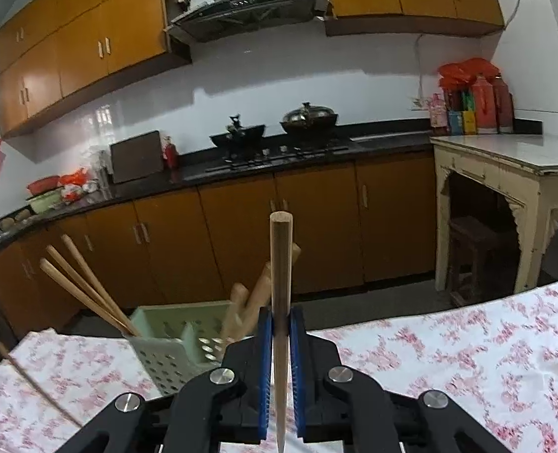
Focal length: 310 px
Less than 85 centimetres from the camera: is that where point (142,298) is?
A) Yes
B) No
B
